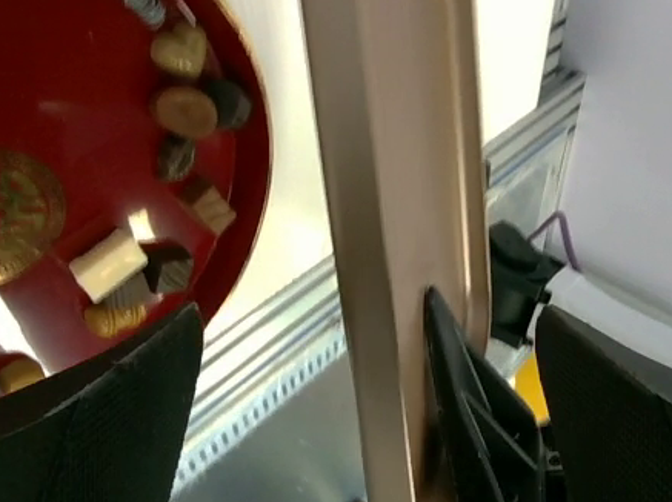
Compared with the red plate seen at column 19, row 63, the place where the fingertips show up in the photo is lower.
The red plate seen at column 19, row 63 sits 21.1 centimetres from the gripper's fingertips.
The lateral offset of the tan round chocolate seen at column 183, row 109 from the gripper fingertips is 9.8 centimetres to the left.
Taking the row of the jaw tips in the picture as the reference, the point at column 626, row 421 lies below it.
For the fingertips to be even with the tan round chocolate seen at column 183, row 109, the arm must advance 17.1 centimetres.
